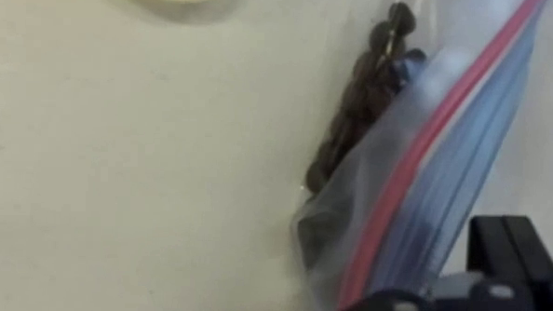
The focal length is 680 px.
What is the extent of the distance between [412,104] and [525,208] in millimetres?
68

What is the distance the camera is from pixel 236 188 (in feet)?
0.676

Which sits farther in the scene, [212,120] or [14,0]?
[212,120]

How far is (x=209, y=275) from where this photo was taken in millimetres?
208

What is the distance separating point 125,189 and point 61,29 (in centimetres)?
4.5

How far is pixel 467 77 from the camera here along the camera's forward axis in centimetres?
21.4

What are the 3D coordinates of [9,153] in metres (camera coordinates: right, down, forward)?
(-0.067, 0.000, 0.185)

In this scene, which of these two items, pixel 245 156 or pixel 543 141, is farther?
pixel 543 141

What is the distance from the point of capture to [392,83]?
0.698ft

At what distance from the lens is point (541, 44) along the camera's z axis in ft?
0.759

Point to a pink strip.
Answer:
[398, 174]

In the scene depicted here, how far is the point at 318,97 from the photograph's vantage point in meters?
0.209

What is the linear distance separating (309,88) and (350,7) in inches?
1.07

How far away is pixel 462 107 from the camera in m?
0.209

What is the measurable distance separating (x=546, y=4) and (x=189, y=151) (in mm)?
131

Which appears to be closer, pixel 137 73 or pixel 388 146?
pixel 137 73

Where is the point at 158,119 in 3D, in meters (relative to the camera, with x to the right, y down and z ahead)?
(-0.032, -0.010, 0.196)

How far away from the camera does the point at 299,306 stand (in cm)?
21.9
